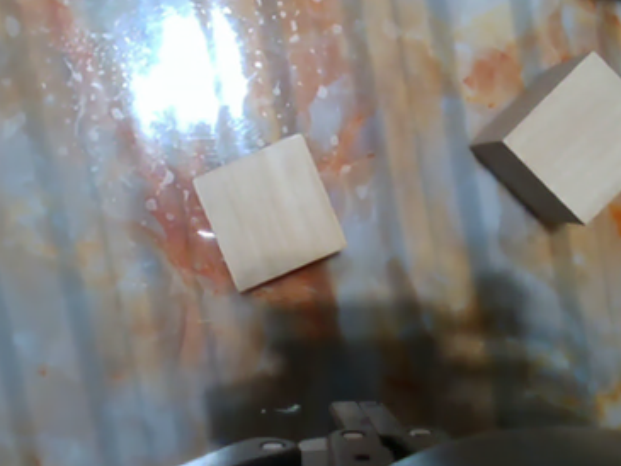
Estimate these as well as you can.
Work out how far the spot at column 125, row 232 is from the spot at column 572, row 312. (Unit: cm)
They're about 25.7 cm apart.

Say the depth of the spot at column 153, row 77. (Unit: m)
Depth: 0.417 m.

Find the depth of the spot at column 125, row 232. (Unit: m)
About 0.421 m from the camera.

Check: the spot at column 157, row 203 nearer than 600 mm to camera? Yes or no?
Yes.

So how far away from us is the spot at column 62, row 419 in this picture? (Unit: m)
Roughly 0.425 m.

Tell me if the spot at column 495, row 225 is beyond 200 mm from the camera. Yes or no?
Yes.

